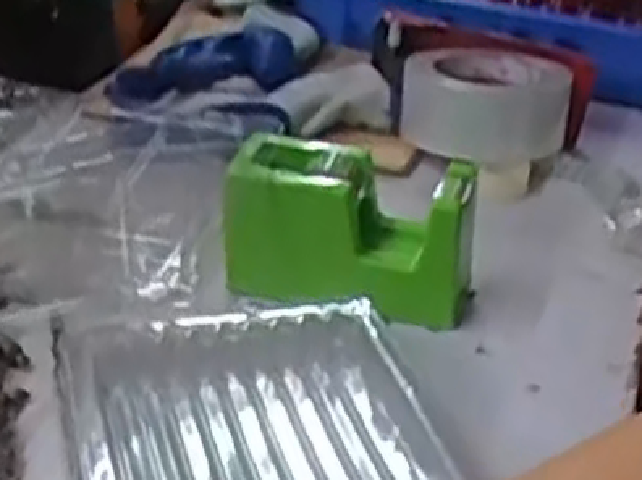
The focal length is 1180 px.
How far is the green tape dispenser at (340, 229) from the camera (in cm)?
63.7
